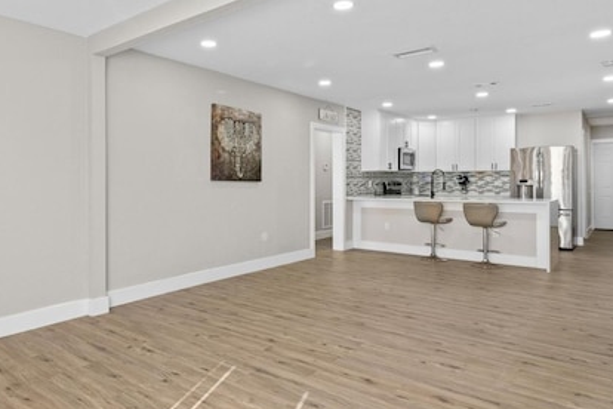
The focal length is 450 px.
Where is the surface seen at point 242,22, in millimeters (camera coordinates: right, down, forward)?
(-570, -1570, 3845)

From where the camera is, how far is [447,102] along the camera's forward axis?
8075 millimetres

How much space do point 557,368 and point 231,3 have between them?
3196 millimetres

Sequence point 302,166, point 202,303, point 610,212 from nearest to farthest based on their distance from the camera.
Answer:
point 202,303 < point 302,166 < point 610,212

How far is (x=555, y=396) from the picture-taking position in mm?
2802

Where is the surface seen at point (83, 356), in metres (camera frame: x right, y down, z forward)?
(-1.59, 1.08, 3.04)

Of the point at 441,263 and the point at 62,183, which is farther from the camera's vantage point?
the point at 441,263

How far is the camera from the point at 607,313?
4.57 metres

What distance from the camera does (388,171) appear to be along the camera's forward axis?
9.43 meters

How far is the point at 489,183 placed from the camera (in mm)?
10034

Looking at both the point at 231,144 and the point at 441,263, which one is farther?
the point at 441,263

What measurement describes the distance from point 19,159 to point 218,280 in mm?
2717

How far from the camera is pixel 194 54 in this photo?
4.67 m

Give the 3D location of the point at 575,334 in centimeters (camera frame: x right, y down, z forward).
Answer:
(208, 102, 394)

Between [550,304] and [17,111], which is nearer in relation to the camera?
[17,111]

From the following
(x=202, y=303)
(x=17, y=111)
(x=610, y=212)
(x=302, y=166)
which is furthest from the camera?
(x=610, y=212)

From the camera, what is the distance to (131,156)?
14.5 feet

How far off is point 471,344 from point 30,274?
3591 millimetres

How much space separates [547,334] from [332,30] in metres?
3.09

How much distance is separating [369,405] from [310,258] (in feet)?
15.2

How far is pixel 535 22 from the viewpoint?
4178 mm

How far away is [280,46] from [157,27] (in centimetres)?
148

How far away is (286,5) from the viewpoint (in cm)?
350
